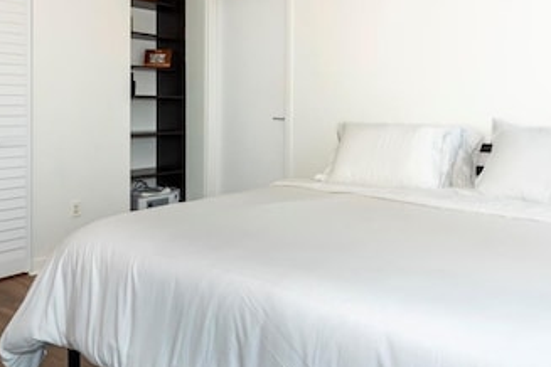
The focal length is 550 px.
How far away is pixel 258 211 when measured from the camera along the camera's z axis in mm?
2150

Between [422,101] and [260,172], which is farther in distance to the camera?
[260,172]

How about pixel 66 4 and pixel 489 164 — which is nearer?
pixel 489 164

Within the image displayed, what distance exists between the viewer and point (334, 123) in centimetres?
363

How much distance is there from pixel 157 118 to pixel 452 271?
3.87 meters

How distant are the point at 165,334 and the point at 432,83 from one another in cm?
216

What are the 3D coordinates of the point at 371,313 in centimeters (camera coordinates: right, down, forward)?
(21, 28, 124)

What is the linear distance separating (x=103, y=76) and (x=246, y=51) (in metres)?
1.08

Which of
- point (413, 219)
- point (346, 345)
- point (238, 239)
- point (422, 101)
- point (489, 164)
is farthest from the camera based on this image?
point (422, 101)

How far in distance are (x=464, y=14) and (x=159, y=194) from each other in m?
2.69

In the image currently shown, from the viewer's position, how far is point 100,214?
4.05 m

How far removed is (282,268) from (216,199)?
0.98 meters

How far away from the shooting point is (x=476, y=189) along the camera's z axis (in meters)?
2.53

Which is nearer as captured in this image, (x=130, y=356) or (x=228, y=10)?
(x=130, y=356)

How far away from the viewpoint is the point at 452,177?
2764 millimetres

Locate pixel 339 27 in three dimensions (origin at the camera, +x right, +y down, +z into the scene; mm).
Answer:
(422, -1029, 3507)

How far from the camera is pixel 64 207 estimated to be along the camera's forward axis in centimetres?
384

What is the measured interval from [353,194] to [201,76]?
2.23 meters

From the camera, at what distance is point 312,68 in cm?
369

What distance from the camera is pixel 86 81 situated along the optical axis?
3.84 metres

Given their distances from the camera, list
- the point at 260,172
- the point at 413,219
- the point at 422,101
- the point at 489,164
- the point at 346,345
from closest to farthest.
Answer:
the point at 346,345
the point at 413,219
the point at 489,164
the point at 422,101
the point at 260,172

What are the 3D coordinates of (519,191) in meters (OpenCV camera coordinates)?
(1.04, 0.03, 2.33)

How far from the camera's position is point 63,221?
3.85 metres
